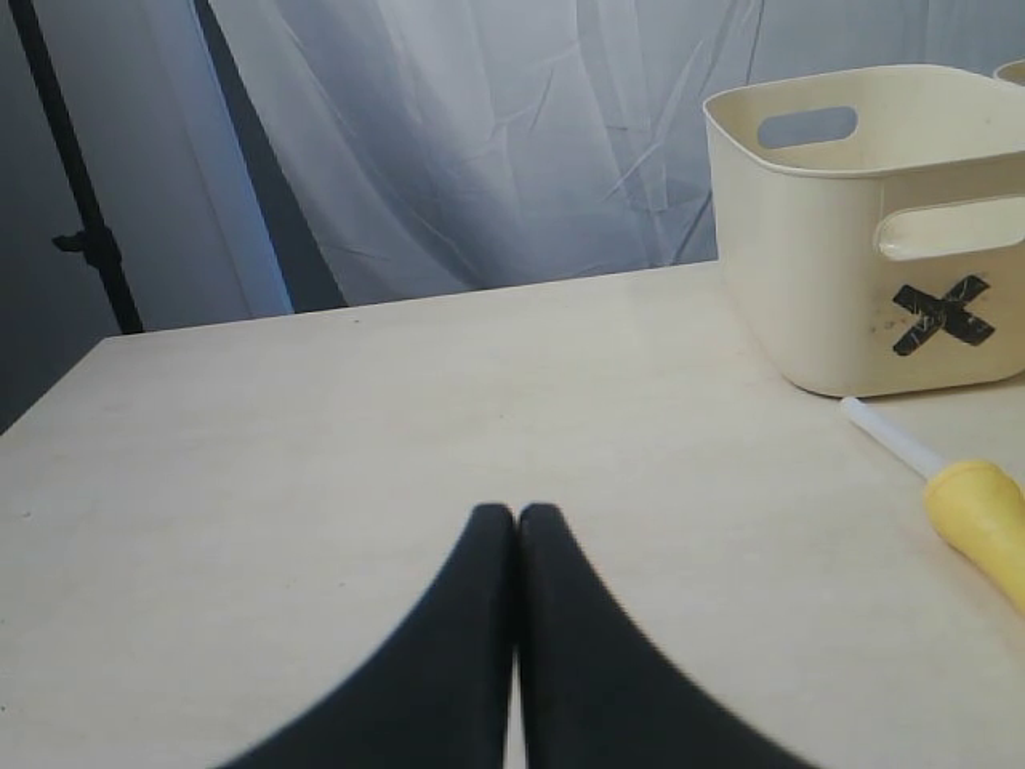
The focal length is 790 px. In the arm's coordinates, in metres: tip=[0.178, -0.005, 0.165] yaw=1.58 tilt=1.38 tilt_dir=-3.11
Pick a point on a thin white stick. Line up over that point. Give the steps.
Thin white stick: pixel (923, 460)
Going straight down, the gripper lands: below the picture
Error right in the picture ≈ 0.190 m
Error up in the picture ≈ 0.236 m
Picture right, in the arm's axes = (cos(yaw), sin(yaw)) = (cos(1.58), sin(1.58)) = (-0.009, 1.000)
Picture up, in the arm's axes = (-sin(yaw), cos(yaw)) = (-1.000, -0.009)
Move = error right × picture right + error up × picture up = 0.190 × (-0.009, 1.000) + 0.236 × (-1.000, -0.009) = (-0.238, 0.188) m
New position = tip + move = (0.178, -0.005) + (-0.238, 0.188) = (-0.060, 0.183) m
Length of the move = √((-0.238)² + 0.188²) = 0.303 m
Lined up before moving (within 0.02 m)? 0.303 ≥ 0.02, so no
